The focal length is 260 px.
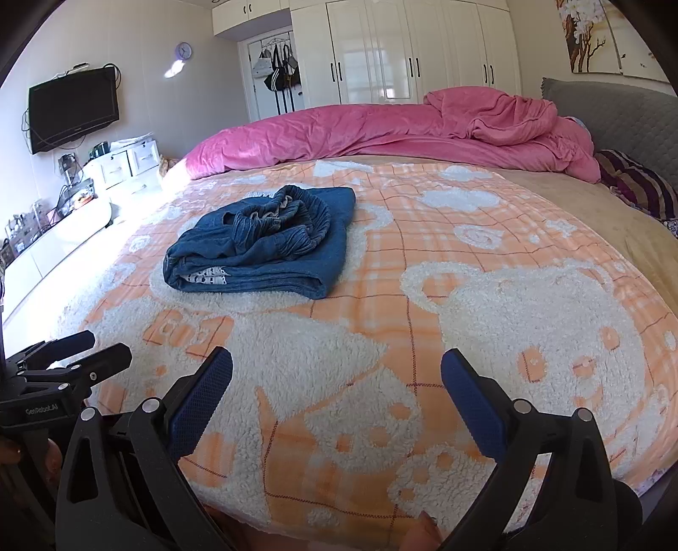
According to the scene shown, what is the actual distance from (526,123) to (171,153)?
2504 mm

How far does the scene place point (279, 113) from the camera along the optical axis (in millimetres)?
2906

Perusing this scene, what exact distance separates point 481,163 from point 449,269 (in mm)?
632

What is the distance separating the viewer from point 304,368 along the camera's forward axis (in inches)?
6.25

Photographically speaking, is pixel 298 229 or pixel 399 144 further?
pixel 399 144

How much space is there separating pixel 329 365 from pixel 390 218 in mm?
233

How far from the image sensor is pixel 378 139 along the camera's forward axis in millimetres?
760

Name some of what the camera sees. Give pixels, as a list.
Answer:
- wall TV (72, 108)
- grey headboard (627, 110)

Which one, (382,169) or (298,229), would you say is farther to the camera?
(382,169)

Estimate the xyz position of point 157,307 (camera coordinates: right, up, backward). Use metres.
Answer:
(-0.191, -0.031, -0.230)

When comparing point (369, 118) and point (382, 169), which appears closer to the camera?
point (382, 169)

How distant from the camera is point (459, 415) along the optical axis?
0.376 ft

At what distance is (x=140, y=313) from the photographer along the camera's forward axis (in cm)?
22.6

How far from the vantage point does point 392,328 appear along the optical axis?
17.3 centimetres

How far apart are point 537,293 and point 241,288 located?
26.8cm

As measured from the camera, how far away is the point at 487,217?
31.9 centimetres

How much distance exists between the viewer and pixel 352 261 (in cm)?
25.7

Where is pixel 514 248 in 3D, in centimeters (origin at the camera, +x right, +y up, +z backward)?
(20.2, 3.6, -24.5)
